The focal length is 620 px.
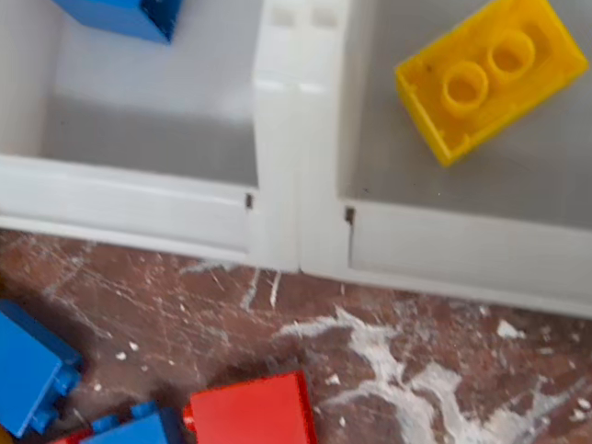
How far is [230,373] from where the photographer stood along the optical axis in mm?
223

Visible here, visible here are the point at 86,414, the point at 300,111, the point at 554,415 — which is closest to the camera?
the point at 300,111

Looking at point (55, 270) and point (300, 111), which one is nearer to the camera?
point (300, 111)

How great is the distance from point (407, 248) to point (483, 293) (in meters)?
0.03

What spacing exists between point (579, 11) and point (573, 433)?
0.430 feet

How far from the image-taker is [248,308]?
0.736 ft

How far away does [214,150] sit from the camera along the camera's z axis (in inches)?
9.03

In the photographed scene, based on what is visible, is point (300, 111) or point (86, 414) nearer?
point (300, 111)

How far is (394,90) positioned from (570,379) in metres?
0.11

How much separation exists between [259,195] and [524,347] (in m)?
0.10

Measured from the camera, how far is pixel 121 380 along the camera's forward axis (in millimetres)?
230

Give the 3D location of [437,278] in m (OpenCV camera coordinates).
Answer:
(0.041, 0.016, 0.180)

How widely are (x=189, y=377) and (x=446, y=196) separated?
11.0 cm

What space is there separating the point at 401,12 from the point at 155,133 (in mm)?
97

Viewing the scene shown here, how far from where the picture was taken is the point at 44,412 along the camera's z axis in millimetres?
222

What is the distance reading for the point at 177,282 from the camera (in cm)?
23.0

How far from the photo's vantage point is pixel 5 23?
8.29 inches

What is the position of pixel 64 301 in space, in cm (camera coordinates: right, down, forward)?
(-8.9, 2.9, 23.6)

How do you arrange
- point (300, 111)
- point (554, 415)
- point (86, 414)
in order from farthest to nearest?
point (86, 414) → point (554, 415) → point (300, 111)

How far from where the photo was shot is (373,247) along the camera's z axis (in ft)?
0.59

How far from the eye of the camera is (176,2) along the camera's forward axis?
0.759 ft

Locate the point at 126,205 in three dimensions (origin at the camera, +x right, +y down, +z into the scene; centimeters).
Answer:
(-5.3, -0.4, 19.2)
